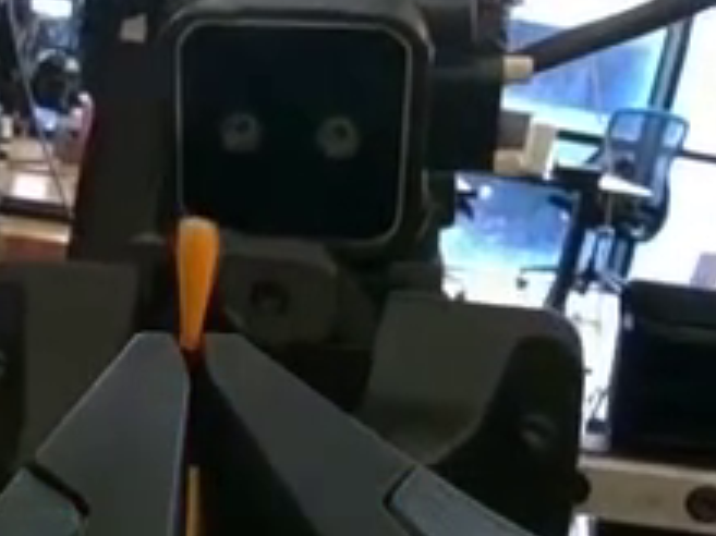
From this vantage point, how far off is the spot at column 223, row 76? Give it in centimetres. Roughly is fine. 20 cm
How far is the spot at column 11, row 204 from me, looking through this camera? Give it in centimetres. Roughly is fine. 168 cm
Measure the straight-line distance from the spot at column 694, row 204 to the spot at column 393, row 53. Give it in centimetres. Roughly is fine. 530 cm
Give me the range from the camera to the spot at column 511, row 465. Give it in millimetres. 168 mm
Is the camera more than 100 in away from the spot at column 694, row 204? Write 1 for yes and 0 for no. 1
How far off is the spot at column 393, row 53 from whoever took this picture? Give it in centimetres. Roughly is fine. 19 cm
